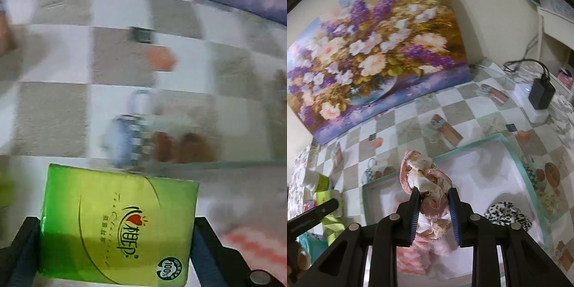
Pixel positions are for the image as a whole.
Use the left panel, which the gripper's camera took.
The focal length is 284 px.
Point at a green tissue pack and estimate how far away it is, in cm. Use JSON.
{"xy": [118, 227], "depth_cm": 10.7}
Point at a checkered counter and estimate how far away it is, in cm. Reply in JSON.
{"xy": [50, 105], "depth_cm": 23.4}
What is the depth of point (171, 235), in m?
0.107
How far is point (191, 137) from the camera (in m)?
0.248
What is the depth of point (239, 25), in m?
0.310
